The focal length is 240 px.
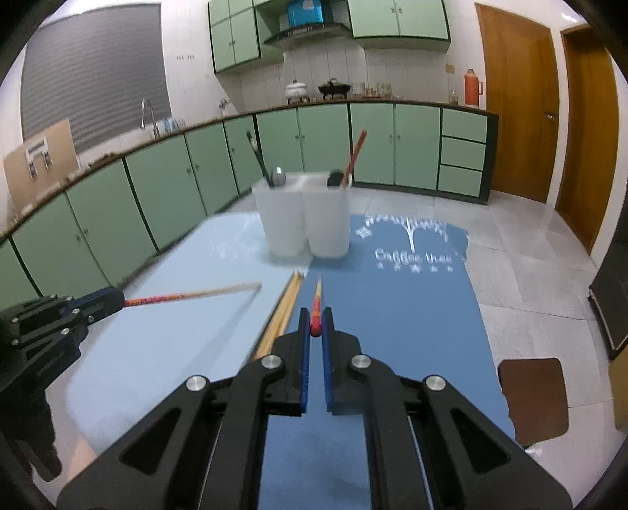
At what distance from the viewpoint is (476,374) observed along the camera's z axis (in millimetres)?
196

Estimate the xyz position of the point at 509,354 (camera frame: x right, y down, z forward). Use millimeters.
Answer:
(743, 373, 638)

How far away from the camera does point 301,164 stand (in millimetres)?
2121

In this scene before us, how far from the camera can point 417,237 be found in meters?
0.42

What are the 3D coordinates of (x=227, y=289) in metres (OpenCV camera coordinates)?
(-0.134, 0.051, 0.351)

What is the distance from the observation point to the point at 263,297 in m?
0.34

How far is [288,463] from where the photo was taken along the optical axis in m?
0.15

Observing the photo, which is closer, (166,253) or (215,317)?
(215,317)

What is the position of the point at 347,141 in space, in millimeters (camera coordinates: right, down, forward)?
(268, -955, 1817)

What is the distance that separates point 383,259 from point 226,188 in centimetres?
181.5

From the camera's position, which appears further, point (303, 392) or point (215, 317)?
point (215, 317)

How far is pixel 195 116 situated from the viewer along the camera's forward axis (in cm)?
189.2

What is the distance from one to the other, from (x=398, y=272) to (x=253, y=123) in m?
2.24

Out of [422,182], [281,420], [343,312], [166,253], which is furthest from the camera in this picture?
[422,182]

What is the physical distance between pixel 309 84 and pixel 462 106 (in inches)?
61.26

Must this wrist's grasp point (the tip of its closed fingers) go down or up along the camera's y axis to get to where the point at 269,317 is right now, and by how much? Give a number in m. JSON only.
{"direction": "down", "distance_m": 0.042}

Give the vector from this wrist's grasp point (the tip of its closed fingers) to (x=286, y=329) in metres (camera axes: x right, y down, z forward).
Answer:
(-0.036, 0.053, 0.154)

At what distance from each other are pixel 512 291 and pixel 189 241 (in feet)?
4.33

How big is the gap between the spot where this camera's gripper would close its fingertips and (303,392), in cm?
6.3

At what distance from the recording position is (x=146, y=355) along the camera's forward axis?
25.3cm

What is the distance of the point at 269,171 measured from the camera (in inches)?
90.41

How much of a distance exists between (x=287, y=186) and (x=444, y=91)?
2.22 m

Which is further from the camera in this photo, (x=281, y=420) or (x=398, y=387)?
(x=281, y=420)

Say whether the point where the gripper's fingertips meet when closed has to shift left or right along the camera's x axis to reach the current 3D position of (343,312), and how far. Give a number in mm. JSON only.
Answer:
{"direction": "right", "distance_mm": 35}

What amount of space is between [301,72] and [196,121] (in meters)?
1.20

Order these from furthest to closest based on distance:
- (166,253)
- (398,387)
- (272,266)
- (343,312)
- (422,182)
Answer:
(422,182), (166,253), (272,266), (343,312), (398,387)

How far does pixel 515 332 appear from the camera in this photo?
2.302 ft
